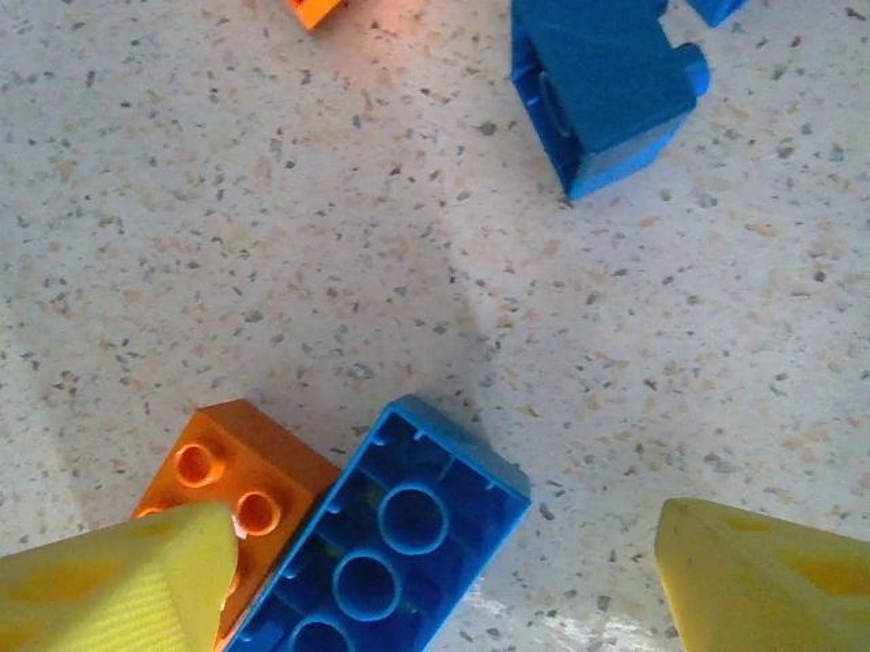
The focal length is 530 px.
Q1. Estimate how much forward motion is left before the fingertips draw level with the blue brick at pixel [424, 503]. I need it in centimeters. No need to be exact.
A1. 1 centimeter

